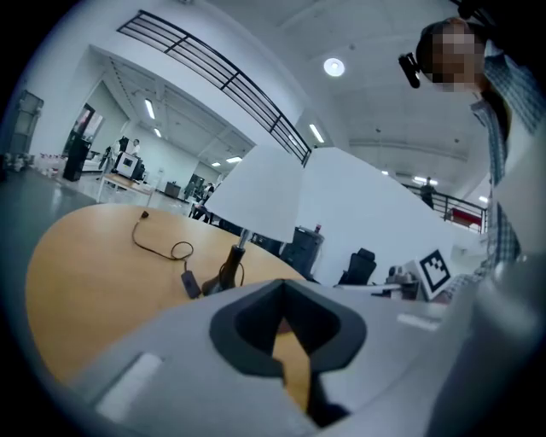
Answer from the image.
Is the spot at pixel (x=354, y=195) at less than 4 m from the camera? yes
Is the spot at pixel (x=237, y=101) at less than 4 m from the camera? yes
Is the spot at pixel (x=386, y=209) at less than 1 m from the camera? no
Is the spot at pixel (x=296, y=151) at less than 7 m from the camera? yes
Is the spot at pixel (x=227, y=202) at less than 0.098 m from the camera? no
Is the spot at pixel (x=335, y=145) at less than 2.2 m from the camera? no
